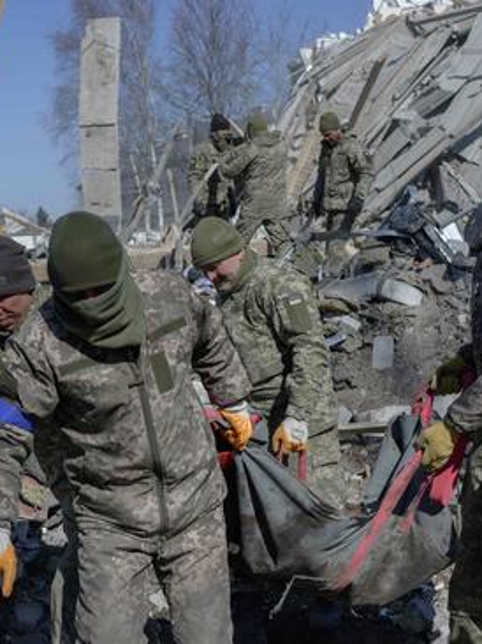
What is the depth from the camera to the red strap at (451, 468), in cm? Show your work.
Edges: (459, 437), (442, 505)
Physical size parallel to the image plane ≈ 26.9 cm
Apparent size = sqrt((459 - 442)^2 + (505 - 437)^2) = 70 px
Focal length ≈ 860 px
Distance = focal length * physical size / apparent size = 860 * 26.9 / 70 = 330.5 cm
